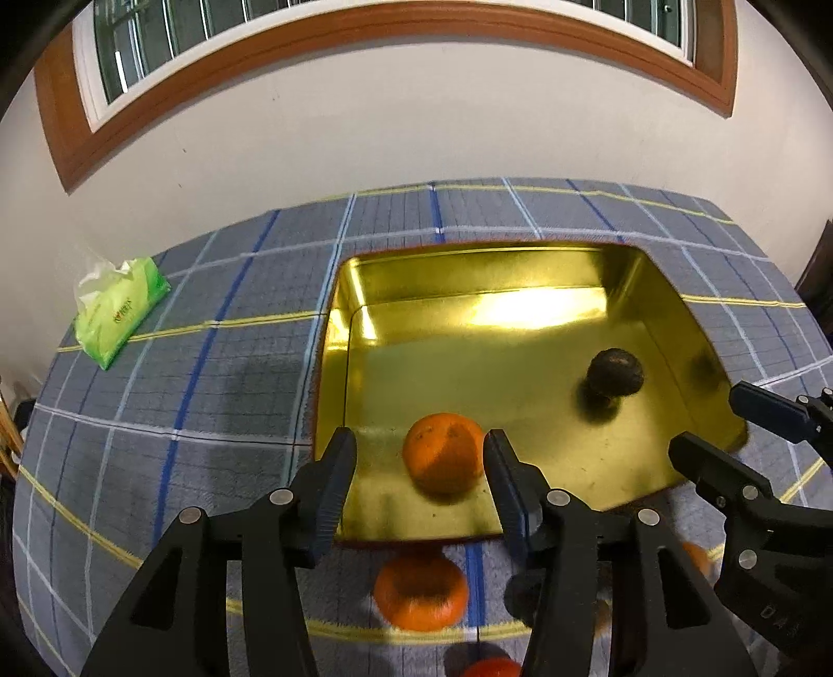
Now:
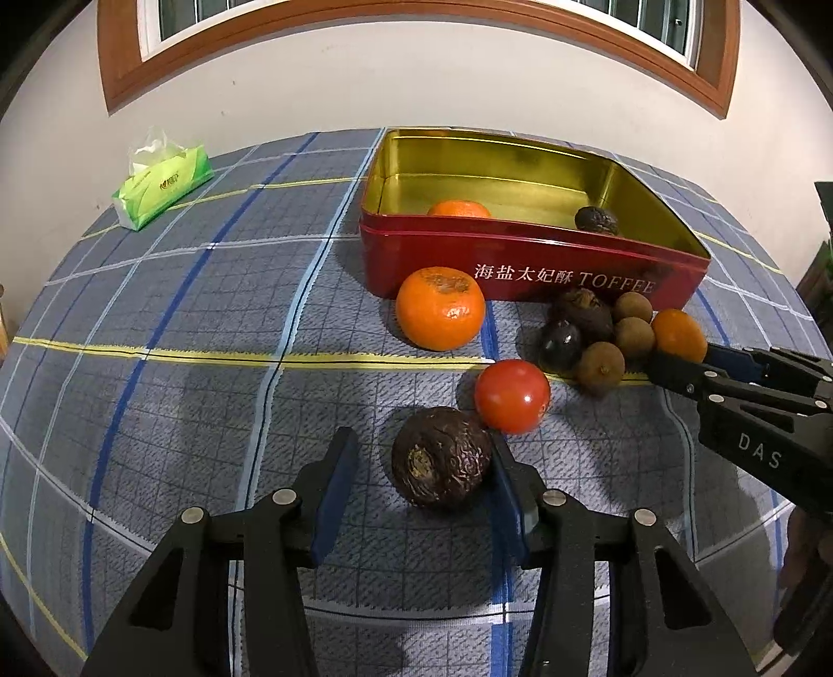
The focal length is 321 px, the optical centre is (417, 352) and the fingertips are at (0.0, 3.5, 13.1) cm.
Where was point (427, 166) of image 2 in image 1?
[401, 291]
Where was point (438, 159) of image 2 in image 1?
[414, 281]
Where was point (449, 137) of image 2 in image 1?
[425, 253]
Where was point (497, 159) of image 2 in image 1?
[491, 265]
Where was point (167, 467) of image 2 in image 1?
out of view
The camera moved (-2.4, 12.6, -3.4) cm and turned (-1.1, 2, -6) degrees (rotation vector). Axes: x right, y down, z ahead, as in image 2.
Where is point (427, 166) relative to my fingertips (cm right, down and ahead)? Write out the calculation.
In image 1: (401, 291)
Lens distortion: too large to triangulate
Depth ≈ 27.1 cm
Right of the camera ≈ 0.9 cm
Down from the camera ≈ -17.8 cm
Offset = (right, down, depth) − fingertips = (0.9, -17.8, 27.1) − (0.0, 3.5, 13.1) = (0.9, -21.3, 14.0) cm
Between the fingers? no
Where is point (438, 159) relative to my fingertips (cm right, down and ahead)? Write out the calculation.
In image 1: (414, 281)
Lens distortion: too large to triangulate
Depth ≈ 26.5 cm
Right of the camera ≈ 1.9 cm
Down from the camera ≈ -18.4 cm
Offset = (right, down, depth) − fingertips = (1.9, -18.4, 26.5) − (0.0, 3.5, 13.1) = (1.9, -21.9, 13.4) cm
Between the fingers? no
